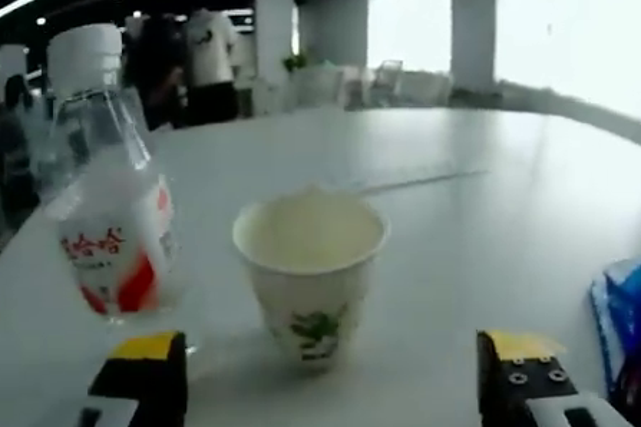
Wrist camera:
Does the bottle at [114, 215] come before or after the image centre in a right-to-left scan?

after

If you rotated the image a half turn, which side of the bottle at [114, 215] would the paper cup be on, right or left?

left

